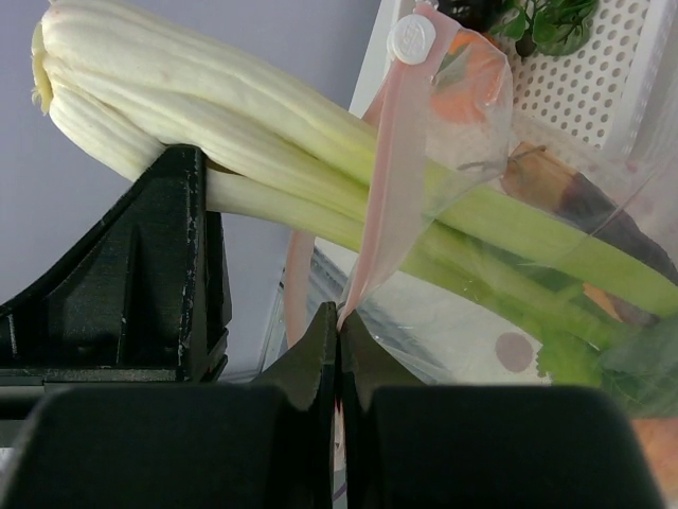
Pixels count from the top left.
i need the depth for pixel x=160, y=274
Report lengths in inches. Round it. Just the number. 6
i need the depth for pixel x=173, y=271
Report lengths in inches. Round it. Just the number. 6
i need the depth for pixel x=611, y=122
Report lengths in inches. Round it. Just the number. 13
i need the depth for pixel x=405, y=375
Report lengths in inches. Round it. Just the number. 3
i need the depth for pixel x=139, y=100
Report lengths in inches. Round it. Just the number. 5
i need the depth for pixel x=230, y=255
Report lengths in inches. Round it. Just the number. 27
